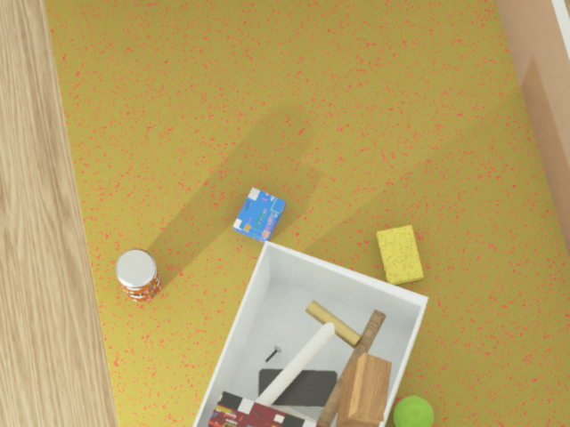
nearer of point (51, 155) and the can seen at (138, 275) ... can seen at (138, 275)
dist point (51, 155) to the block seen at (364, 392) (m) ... 1.41
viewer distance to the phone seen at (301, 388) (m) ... 2.64
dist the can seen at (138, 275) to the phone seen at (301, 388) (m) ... 0.36
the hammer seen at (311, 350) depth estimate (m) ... 2.56
